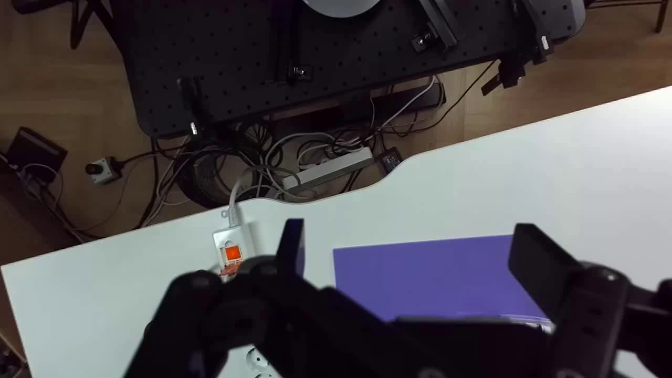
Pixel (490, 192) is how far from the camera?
About 59.9cm.
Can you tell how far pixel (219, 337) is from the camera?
About 10.8cm.
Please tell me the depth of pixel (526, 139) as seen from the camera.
About 59.2cm.
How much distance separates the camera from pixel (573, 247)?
About 59.5cm.
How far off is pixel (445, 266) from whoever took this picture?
About 61.0cm.
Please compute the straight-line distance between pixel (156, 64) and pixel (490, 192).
About 57.9cm.
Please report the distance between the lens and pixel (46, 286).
About 64.6cm.
